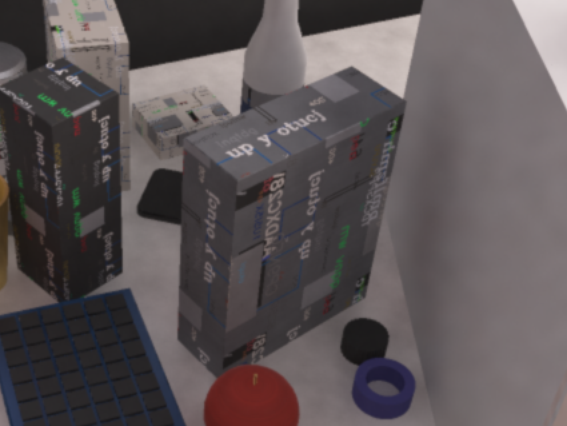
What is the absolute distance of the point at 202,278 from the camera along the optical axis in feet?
2.582

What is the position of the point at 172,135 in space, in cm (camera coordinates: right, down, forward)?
(-11.4, -8.0, 104.0)

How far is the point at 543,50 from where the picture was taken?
0.623m

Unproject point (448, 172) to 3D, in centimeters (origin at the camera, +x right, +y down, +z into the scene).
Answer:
(12.9, -3.1, 80.1)

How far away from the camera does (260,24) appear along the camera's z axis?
37.00 inches

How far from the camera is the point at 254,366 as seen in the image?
76.8cm

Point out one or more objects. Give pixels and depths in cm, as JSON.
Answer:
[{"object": "box", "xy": [63, 178], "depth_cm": 79.2}, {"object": "cap", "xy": [363, 341], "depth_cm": 85.8}]

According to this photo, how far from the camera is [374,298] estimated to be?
0.927 metres

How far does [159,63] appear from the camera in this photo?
123.9 centimetres

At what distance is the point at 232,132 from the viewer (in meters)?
0.735

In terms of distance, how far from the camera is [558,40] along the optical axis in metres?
0.633
